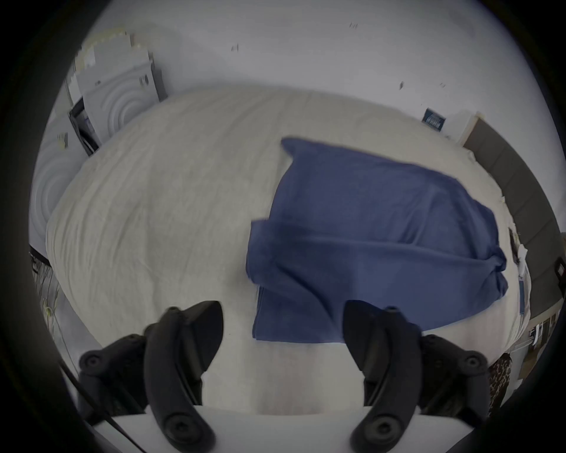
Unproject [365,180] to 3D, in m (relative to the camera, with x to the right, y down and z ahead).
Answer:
(0.150, -0.084, 0.274)

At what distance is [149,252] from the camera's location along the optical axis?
18.5 centimetres

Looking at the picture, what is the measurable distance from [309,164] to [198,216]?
20.5 cm

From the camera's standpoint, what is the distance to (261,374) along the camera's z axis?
12.5 centimetres

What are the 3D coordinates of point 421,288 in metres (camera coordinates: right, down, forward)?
(0.194, 0.086, 0.172)

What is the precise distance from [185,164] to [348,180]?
308 mm

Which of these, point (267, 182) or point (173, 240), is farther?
point (267, 182)

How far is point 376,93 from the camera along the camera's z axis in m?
0.670

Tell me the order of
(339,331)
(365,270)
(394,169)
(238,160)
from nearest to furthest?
(339,331) → (365,270) → (238,160) → (394,169)

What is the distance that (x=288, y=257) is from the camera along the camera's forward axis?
0.191m

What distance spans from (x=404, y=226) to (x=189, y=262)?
31.8 cm

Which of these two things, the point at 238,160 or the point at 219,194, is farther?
the point at 238,160

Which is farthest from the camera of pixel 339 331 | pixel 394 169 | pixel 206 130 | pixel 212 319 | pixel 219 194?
pixel 206 130

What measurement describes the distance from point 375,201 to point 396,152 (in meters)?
0.234

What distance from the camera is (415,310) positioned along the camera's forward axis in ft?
0.515

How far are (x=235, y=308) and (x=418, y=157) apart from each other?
561 mm

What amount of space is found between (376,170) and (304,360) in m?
0.343

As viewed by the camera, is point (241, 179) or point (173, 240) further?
point (241, 179)

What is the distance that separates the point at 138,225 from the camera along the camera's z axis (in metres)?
0.205

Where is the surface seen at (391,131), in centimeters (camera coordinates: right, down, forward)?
(36.3, -32.0, 42.6)

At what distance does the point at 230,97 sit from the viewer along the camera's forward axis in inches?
21.12

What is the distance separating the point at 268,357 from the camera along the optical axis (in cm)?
13.5

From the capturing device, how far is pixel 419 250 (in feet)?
0.655
